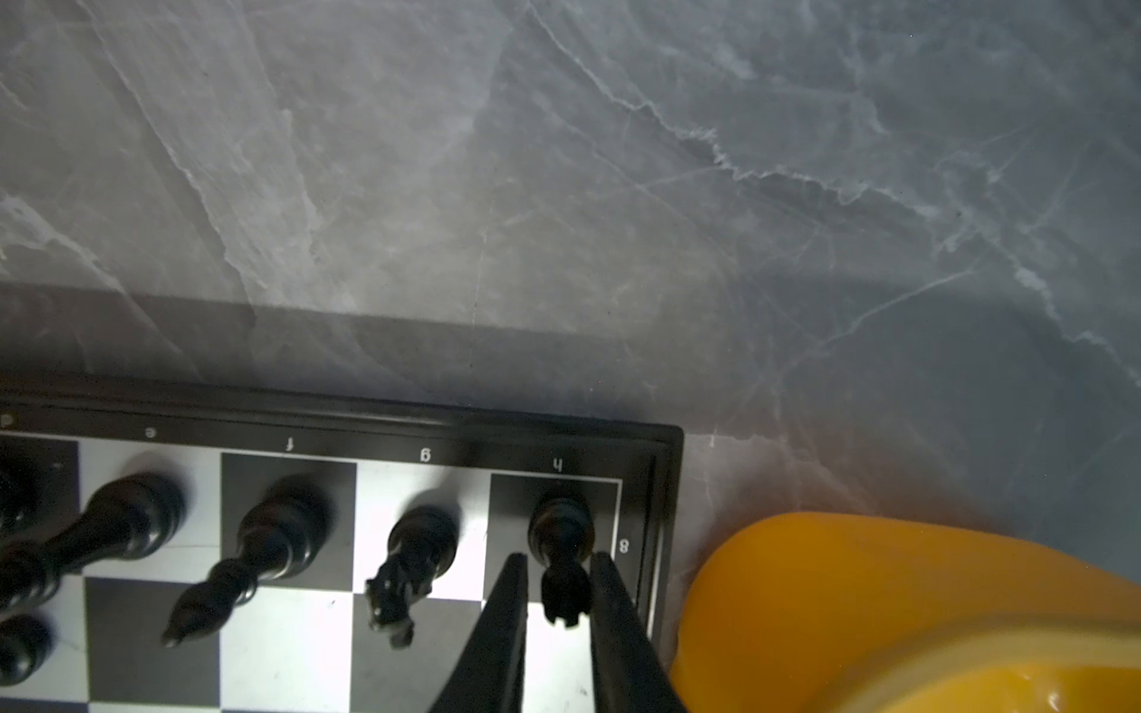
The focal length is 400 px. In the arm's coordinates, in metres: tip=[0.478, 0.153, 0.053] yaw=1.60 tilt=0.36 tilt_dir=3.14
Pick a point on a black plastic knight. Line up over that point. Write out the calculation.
Black plastic knight: at (415, 555)
Going straight down, the gripper lands at: (552, 573)
Error right in the picture ≈ -0.033 m
Error up in the picture ≈ 0.004 m
Picture right, in the arm's axes = (cos(yaw), sin(yaw)) = (cos(1.60), sin(1.60)) = (-0.029, 1.000)
Picture up, in the arm's axes = (-sin(yaw), cos(yaw)) = (-1.000, -0.029)
Move = error right * picture right + error up * picture up = -0.033 * (-0.029, 1.000) + 0.004 * (-1.000, -0.029) = (-0.003, -0.033) m
New position = tip + move = (0.478, 0.153) + (-0.003, -0.033) = (0.475, 0.120) m
Length of the move = sqrt((-0.003)^2 + (-0.033)^2) = 0.033 m
Lined up already (within 0.02 m)? 0.033 >= 0.02, so no
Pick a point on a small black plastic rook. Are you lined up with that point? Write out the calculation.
Small black plastic rook: at (561, 530)
Going straight down, the gripper lands at: (552, 573)
Error right in the picture ≈ 0.002 m
Error up in the picture ≈ 0.006 m
Picture right, in the arm's axes = (cos(yaw), sin(yaw)) = (cos(1.60), sin(1.60)) = (-0.029, 1.000)
Picture up, in the arm's axes = (-sin(yaw), cos(yaw)) = (-1.000, -0.029)
Move = error right * picture right + error up * picture up = 0.002 * (-0.029, 1.000) + 0.006 * (-1.000, -0.029) = (-0.006, 0.002) m
New position = tip + move = (0.478, 0.153) + (-0.006, 0.002) = (0.472, 0.155) m
Length of the move = sqrt((-0.006)^2 + 0.002^2) = 0.006 m
Lined up (within 0.02 m)? 0.006 < 0.02, so yes
